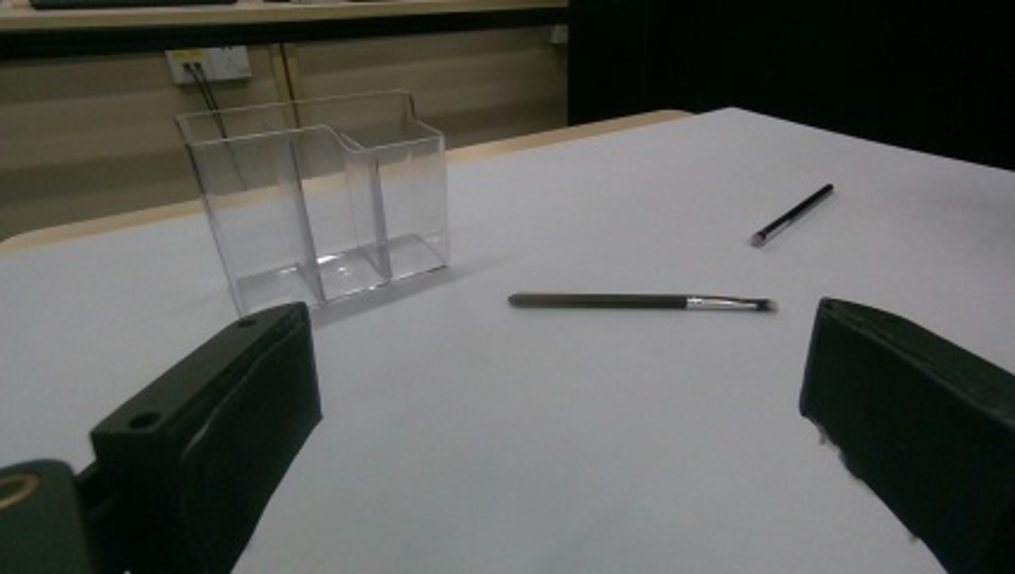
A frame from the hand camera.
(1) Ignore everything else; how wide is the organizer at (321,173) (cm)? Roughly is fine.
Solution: roughly 12 cm
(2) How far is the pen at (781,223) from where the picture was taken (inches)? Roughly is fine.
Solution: roughly 15 in
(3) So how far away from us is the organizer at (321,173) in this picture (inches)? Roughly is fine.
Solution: roughly 10 in
